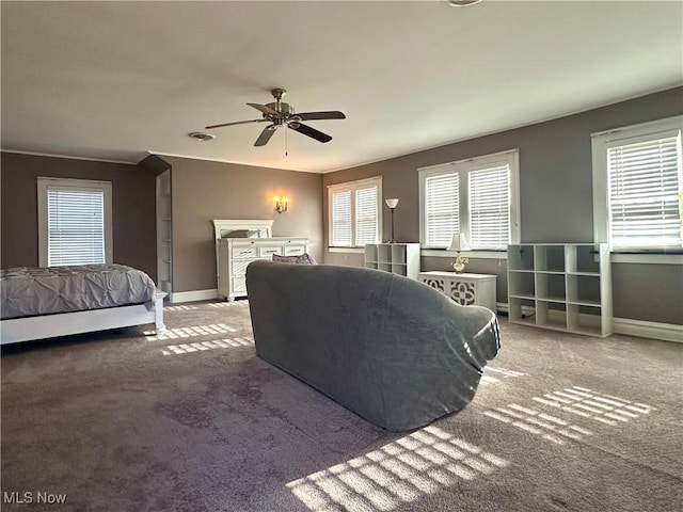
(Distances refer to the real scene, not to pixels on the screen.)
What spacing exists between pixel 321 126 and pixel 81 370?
11.9 ft

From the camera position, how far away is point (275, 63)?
10.4ft

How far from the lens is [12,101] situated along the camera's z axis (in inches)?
155

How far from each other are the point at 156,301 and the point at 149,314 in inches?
6.5

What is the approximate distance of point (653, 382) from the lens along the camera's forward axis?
9.22 ft

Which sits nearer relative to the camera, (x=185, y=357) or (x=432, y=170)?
(x=185, y=357)

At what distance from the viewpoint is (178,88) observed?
144 inches

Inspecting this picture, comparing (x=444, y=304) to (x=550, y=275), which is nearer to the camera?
(x=444, y=304)

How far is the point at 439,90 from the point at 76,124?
4.25 m

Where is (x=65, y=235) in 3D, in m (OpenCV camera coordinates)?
(-4.60, -0.35, 6.55)

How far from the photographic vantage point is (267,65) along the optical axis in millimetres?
3209

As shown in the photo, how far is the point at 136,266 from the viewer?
283 inches

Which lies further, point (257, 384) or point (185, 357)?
point (185, 357)

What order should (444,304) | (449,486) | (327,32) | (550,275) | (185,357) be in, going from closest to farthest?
(449,486) < (444,304) < (327,32) < (185,357) < (550,275)

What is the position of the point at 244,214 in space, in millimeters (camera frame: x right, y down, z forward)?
(-1812, -771, 7375)

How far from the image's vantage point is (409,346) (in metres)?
2.05

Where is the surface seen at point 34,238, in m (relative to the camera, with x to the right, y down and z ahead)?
(-4.91, -0.28, 6.29)

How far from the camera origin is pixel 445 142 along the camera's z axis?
593 centimetres

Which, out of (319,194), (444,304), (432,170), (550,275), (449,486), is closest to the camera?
(449,486)

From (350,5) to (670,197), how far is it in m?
3.67

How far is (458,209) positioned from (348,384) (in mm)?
4198

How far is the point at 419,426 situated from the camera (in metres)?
2.18

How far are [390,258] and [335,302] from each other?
453 cm
